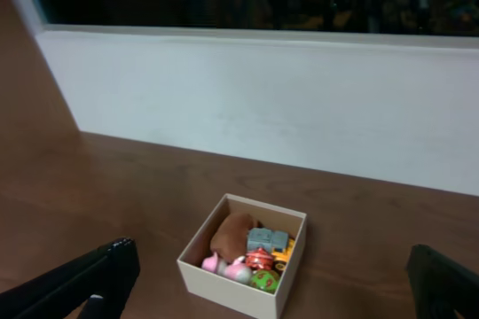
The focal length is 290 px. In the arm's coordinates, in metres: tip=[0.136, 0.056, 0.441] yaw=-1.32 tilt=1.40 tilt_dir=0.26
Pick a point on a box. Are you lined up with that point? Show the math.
Box: at (258, 304)
Spot straight below the gripper: below the image
Error right in the image ≈ -0.055 m
Error up in the image ≈ 0.199 m
Image right, in the arm's axes = (cos(yaw), sin(yaw)) = (cos(-1.32), sin(-1.32)) = (0.248, -0.969)
Image up, in the arm's axes = (-sin(yaw), cos(yaw)) = (0.969, 0.248)
Move = error right × image right + error up × image up = -0.055 × (0.248, -0.969) + 0.199 × (0.969, 0.248) = (0.179, 0.103) m
Target = tip + move = (0.136, 0.056) + (0.179, 0.103) = (0.315, 0.159) m
Distance to move = √(0.179² + 0.103²) = 0.207 m
Lined up (within 0.02 m)? 0.207 ≥ 0.02, so no
